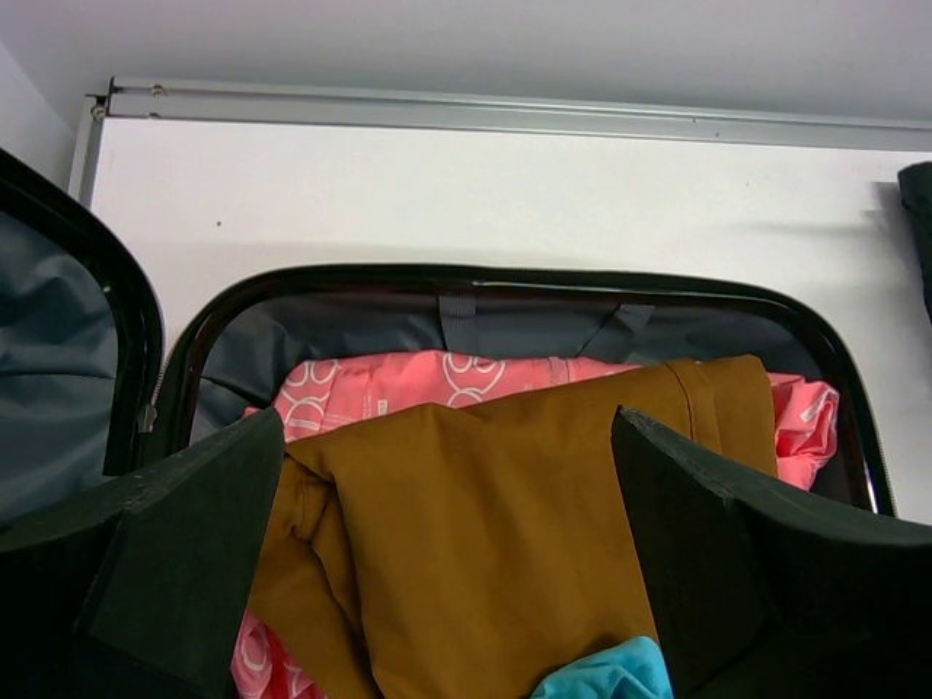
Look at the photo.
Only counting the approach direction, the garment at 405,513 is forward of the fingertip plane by 3.8 centimetres.
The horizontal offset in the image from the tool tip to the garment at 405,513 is 2.5 centimetres left.
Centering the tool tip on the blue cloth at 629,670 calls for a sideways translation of 8.6 centimetres right.
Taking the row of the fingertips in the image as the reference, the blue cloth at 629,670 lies below it.
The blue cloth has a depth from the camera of 28.4 centimetres.
